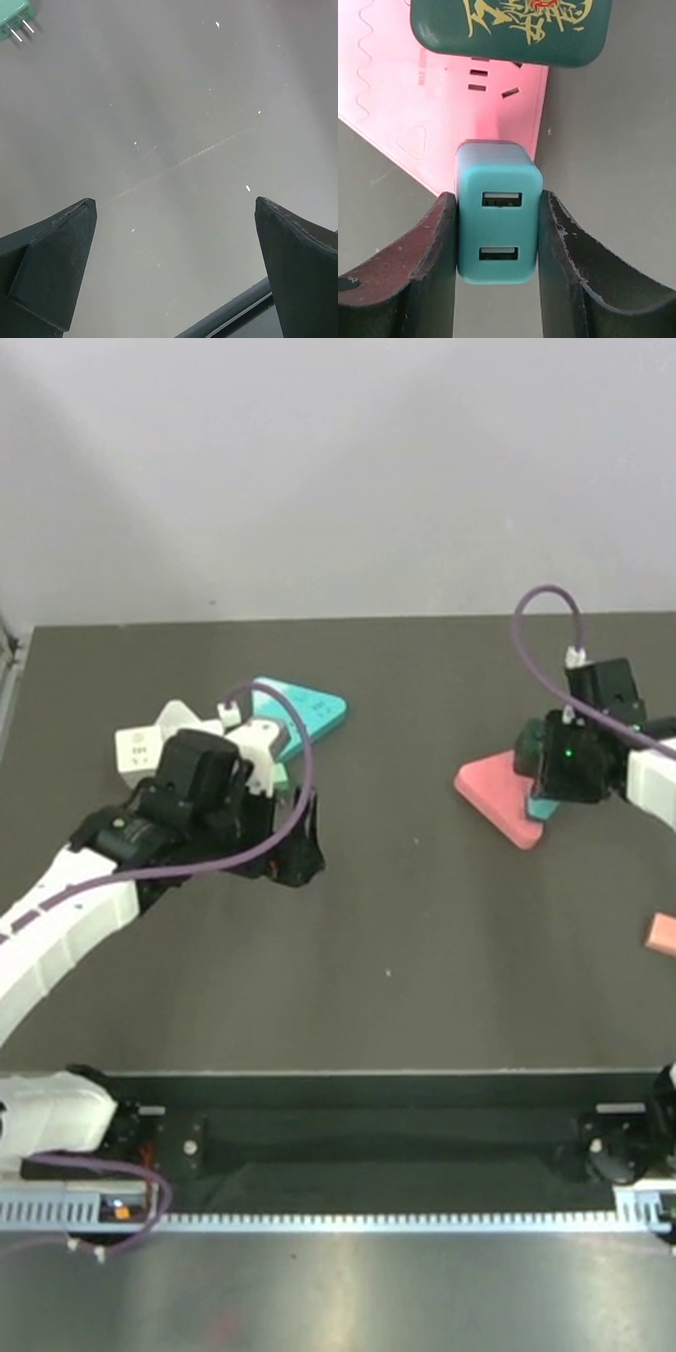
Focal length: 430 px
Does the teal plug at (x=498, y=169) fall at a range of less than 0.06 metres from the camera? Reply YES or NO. NO
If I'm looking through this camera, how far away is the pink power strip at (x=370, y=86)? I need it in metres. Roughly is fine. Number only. 0.18
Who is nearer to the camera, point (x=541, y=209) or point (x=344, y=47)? point (x=541, y=209)
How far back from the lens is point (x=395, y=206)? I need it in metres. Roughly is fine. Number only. 0.25
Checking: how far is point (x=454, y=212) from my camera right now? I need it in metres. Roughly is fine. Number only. 0.13
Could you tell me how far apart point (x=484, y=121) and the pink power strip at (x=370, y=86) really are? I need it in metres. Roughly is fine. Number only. 0.05
